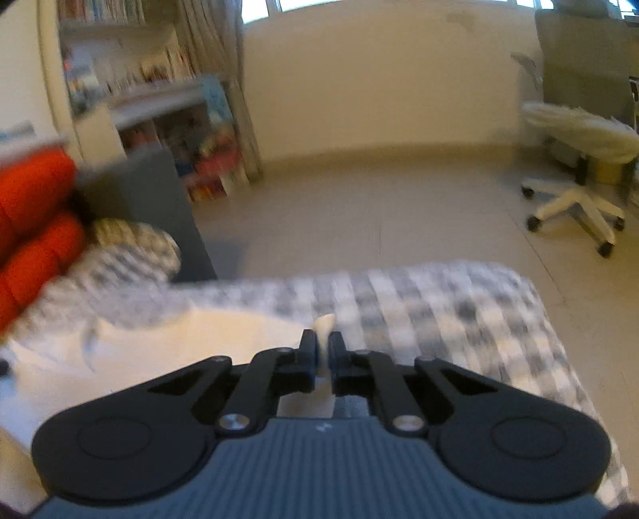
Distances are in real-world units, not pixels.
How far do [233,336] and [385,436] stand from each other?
0.558ft

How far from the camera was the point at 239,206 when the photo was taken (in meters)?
1.65

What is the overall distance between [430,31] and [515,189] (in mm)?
1110

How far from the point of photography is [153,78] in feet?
4.45

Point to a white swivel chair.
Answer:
(578, 168)

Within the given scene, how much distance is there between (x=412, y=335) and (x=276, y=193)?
160.7cm

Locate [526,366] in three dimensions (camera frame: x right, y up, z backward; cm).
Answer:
(13.5, -6.7, -15.2)

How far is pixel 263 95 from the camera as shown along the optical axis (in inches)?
69.02

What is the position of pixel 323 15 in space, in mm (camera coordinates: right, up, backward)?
(11, 1570, -1374)

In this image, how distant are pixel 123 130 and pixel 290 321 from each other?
4.099ft

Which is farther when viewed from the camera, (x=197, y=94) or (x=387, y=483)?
(x=197, y=94)

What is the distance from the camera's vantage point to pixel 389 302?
0.23m

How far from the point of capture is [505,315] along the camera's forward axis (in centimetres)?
18.9

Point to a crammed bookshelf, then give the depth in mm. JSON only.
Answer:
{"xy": [167, 119], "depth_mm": 1456}

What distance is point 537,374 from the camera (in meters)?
0.15

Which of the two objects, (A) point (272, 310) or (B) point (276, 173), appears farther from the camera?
(B) point (276, 173)

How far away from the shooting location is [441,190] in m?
1.36

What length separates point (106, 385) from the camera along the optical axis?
0.18 meters

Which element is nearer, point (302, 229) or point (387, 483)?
point (387, 483)
